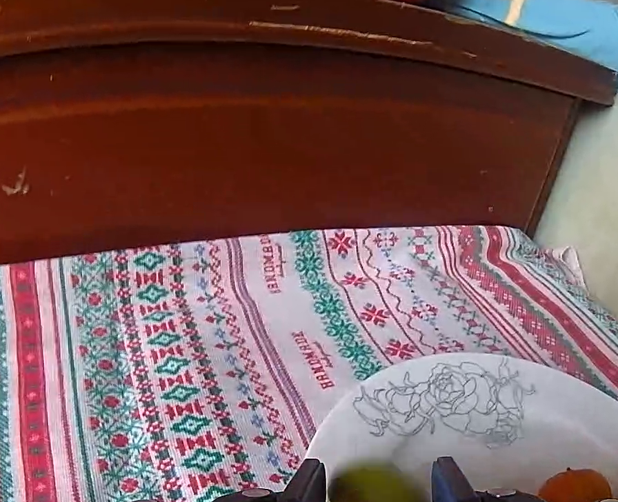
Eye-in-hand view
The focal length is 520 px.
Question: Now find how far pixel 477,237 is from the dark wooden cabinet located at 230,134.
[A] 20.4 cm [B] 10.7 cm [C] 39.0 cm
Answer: A

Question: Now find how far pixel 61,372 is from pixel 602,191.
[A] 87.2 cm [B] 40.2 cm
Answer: B

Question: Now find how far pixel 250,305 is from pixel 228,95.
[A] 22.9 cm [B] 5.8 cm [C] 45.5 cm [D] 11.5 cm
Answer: D

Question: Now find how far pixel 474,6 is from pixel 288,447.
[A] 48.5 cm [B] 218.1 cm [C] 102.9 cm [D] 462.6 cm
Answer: A

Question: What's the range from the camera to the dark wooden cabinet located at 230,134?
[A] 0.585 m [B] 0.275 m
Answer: B

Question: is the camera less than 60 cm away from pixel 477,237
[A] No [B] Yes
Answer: B

